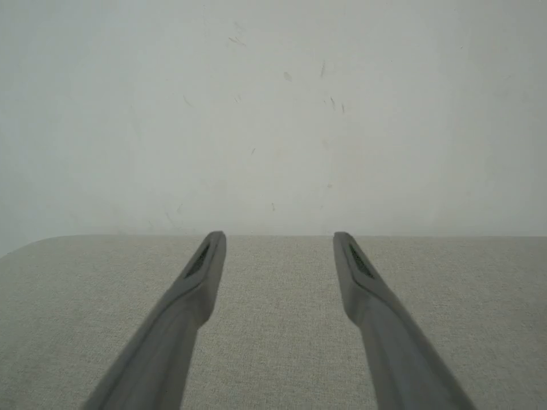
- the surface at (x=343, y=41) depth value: 453 millimetres.
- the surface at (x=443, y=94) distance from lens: 459 millimetres.
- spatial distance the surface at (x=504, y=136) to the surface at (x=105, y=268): 698 millimetres.
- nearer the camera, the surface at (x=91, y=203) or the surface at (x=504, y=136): The surface at (x=504, y=136).
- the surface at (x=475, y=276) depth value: 338 millimetres.
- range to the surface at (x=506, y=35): 403 millimetres.
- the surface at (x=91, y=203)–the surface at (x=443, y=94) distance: 812 millimetres.
